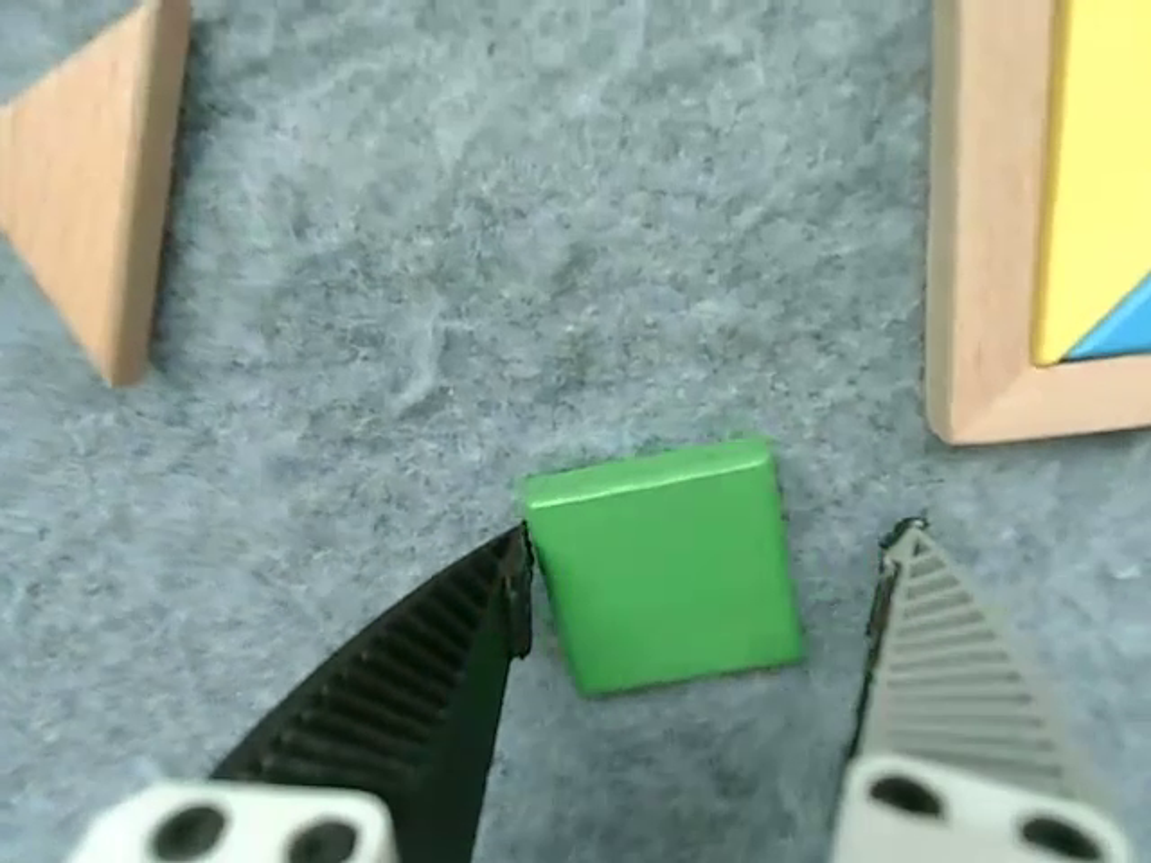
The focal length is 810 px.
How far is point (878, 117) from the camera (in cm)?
9.9
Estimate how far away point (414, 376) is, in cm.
11.3
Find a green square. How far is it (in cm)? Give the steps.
Pixel: (662, 567)
Opposite edges: (547, 587), (786, 547)
Size in pixels = sqrt((786 - 547)**2 + (587 - 547)**2) = 242 px
Actual size ~ 3.4 cm
Distance from the camera = focal length * actual size / size in pixels = 810 * 3.4 / 242 = 11.4 cm
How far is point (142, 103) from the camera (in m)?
0.095
